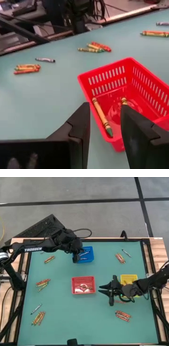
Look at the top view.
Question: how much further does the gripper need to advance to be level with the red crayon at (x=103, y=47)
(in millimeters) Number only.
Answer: 391

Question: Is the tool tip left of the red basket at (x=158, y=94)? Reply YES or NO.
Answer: YES

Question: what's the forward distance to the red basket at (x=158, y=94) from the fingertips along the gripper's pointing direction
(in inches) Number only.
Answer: 4.7

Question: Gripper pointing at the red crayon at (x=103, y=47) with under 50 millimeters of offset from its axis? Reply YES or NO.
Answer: YES

